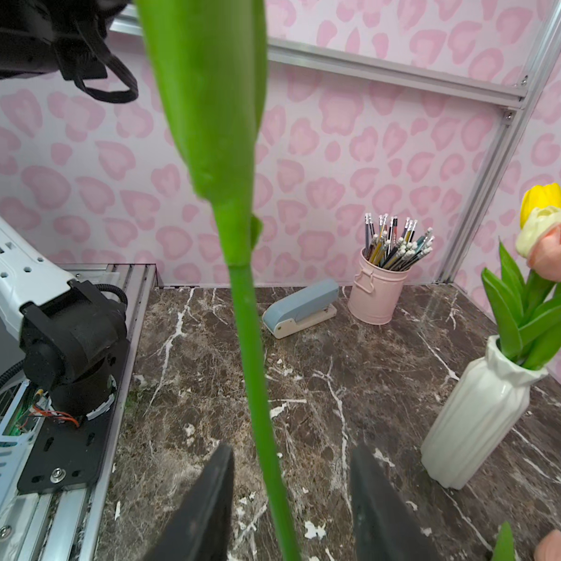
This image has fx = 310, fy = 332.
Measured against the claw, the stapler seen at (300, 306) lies right.
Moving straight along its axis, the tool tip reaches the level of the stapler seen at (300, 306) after 39.6 cm.
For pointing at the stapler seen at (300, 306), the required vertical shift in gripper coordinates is down.
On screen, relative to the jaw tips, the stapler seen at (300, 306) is higher.
